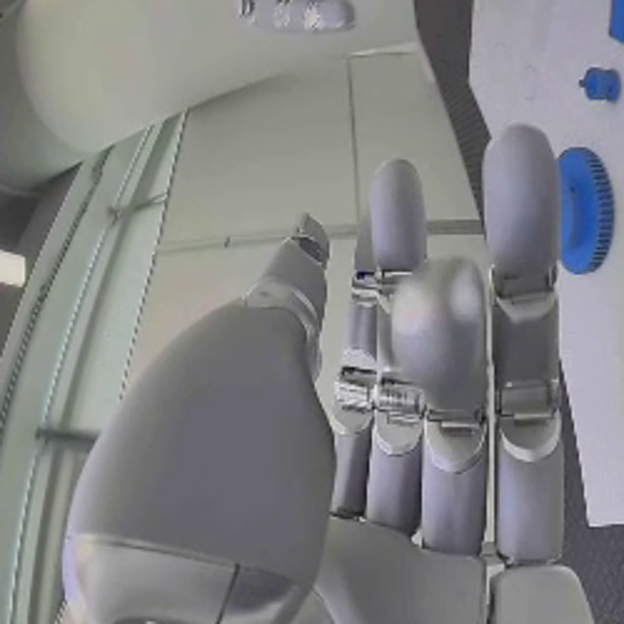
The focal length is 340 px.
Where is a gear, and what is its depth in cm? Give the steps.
Position in the image: (582, 208)
Opposite edges: (585, 148), (589, 270)
Span in pixels = sqrt((589 - 585)^2 + (270 - 148)^2) = 122 px
Real span ≈ 5.6 cm
Depth = focal length * real span / span in pixels = 340 * 5.6 / 122 = 15.6 cm
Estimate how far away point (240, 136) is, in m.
1.384
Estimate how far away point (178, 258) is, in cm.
123.9
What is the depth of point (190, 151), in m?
1.420
